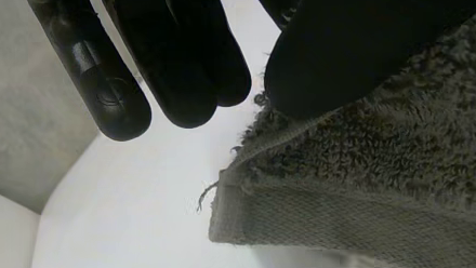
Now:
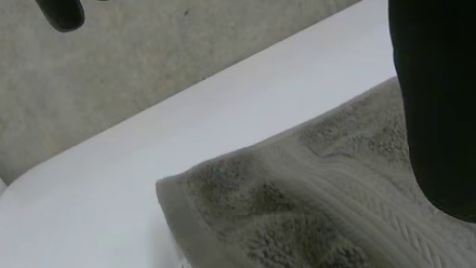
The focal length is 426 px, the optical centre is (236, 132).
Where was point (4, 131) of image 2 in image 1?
[10, 161]
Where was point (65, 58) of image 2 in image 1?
[34, 60]
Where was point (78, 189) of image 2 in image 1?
[108, 195]
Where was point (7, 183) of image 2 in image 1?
[38, 211]
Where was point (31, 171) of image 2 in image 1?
[57, 190]
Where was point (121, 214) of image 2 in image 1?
[164, 209]
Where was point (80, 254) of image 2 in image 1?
out of view
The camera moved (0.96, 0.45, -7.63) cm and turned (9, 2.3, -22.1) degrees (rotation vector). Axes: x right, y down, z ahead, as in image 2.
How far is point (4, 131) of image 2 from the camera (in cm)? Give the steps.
In image 1: (10, 161)
Lens distortion: small
With the camera's turn undone = (10, 161) rotated by (-9, -2.3, 22.1) degrees = (-21, 135)
Disparity in x = -21 - 4 = -25 px
Pixels from centre = -21 - 236 = -257 px
Depth = (focal length * move right - pixels from centre * move ahead) / disparity = (426 * 0.96 - (-257) * (-7.63)) / (-25) = (408.96 - 1960.91) / (-25) = -1551.95 / (-25) = 62.1 cm
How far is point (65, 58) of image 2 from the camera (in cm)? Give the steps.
In image 1: (34, 60)
Lens distortion: small
With the camera's turn undone = (34, 60) rotated by (-9, -2.3, 22.1) degrees = (48, 52)
Disparity in x = 48 - 65 = -17 px
Pixels from centre = 48 - 236 = -188 px
Depth = (focal length * move right - pixels from centre * move ahead) / disparity = (426 * 0.96 - (-188) * (-7.63)) / (-17) = (408.96 - 1434.44) / (-17) = -1025.48 / (-17) = 60.3 cm
